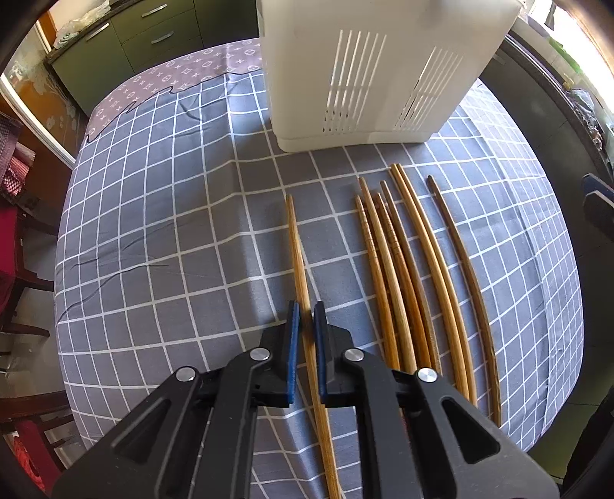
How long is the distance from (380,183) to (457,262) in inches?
3.14

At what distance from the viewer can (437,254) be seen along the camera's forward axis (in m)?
0.142

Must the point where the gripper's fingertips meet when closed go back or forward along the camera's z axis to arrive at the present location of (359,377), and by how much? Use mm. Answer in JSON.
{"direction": "back", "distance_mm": 60}

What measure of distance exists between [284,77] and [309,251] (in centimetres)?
9.9

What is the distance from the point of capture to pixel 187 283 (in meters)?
0.132

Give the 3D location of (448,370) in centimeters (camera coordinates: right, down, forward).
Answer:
(9.8, 8.1, 12.4)

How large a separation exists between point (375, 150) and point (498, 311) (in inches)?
6.38

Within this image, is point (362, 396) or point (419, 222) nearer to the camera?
point (362, 396)

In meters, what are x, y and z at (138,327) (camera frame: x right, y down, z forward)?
(-0.110, 0.050, 0.122)

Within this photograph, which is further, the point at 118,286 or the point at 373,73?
the point at 118,286

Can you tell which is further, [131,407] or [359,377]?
[131,407]

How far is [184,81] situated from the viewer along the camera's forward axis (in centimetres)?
18.6

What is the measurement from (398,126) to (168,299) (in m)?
0.195

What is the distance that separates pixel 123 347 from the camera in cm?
11.7

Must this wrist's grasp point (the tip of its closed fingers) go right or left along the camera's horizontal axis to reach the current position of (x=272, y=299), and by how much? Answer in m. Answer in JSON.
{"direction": "left", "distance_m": 0.018}

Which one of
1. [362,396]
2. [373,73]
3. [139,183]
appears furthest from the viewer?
[139,183]

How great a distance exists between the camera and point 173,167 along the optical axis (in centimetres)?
15.4

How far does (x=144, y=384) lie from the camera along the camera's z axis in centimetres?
11.2

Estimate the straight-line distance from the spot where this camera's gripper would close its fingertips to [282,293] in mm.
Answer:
17

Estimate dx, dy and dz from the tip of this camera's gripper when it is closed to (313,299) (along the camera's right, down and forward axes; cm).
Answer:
(0.5, -0.7, 0.4)

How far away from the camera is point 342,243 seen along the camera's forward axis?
0.471 ft

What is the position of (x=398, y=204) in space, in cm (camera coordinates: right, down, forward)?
(6.5, -3.3, 15.3)

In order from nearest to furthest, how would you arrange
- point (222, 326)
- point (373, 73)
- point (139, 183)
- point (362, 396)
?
point (362, 396) < point (373, 73) < point (222, 326) < point (139, 183)

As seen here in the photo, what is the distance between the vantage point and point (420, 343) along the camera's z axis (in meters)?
0.125

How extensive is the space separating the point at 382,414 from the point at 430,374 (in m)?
0.024

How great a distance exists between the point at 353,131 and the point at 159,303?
0.172 meters

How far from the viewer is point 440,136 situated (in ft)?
0.582
